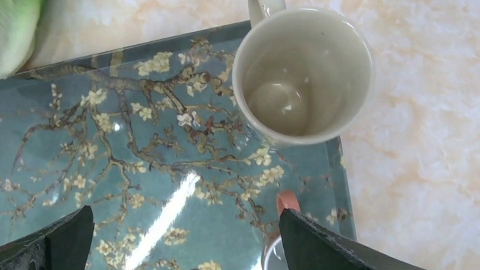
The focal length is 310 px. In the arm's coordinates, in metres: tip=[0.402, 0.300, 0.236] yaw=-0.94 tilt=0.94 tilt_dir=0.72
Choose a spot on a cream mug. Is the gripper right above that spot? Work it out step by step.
Cream mug: pixel (302, 69)
Spot straight below the gripper: (213, 202)
Error right in the image ≈ 0.086 m
Error up in the image ≈ 0.125 m
Image right, in the arm's axes = (cos(yaw), sin(yaw)) = (cos(-0.94), sin(-0.94)) = (0.590, -0.808)
Image up, in the arm's axes = (-sin(yaw), cos(yaw)) = (0.808, 0.590)
Move = error right · image right + error up · image up = 0.086 · (0.590, -0.808) + 0.125 · (0.808, 0.590) = (0.152, 0.004) m
New position = tip + move = (0.402, 0.300) + (0.152, 0.004) = (0.554, 0.304) m
Length of the move = √(0.152² + 0.004²) = 0.152 m
Lined up (within 0.02 m)? 0.152 ≥ 0.02, so no
